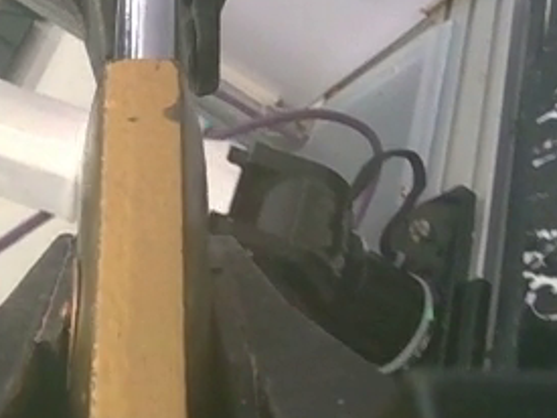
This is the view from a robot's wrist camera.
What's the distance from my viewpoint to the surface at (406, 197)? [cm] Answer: The camera is 61.8 cm from the surface at (406, 197).
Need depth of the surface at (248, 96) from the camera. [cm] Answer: That's 88.0 cm.
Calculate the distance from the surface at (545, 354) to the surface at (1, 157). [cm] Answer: Straight line: 29.1 cm.
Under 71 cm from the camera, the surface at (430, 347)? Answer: Yep
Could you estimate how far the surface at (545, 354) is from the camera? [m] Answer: It's 0.455 m away.
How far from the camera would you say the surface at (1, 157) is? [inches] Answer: It's about 17.7 in away.
